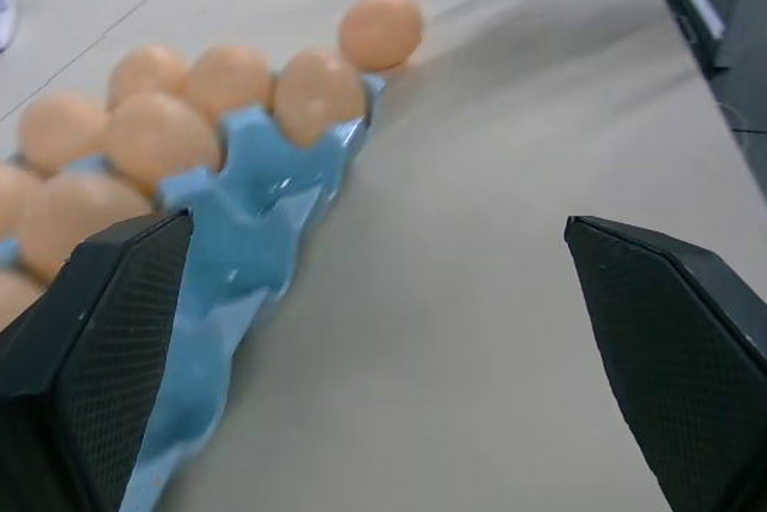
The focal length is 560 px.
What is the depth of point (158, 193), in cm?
20.4
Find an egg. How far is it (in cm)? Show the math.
Location: (379, 31)
Endpoints: (338, 46), (421, 19)
Span in the image = sqrt((421 - 338)^2 + (46 - 19)^2) = 87 px
Actual span ≈ 4.7 cm
Depth = focal length * actual span / span in the image = 560 * 4.7 / 87 = 30.3 cm
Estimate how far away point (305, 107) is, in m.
0.245
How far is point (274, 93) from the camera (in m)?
0.254
